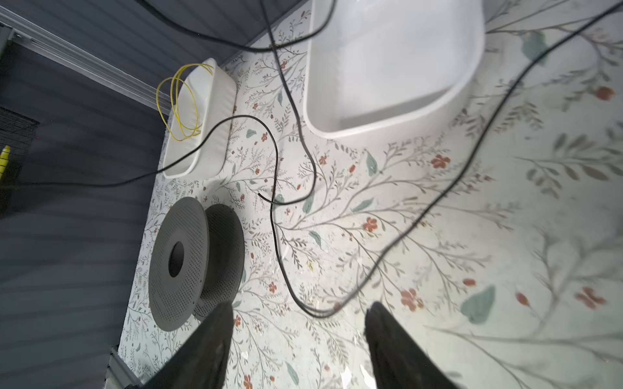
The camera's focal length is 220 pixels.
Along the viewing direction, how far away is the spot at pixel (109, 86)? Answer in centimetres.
roughly 67.4 cm
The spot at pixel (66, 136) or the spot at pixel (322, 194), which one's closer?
the spot at pixel (322, 194)
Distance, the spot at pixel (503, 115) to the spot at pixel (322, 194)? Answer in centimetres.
roughly 19.2 cm
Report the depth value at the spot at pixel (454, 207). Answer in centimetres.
roughly 19.8 cm
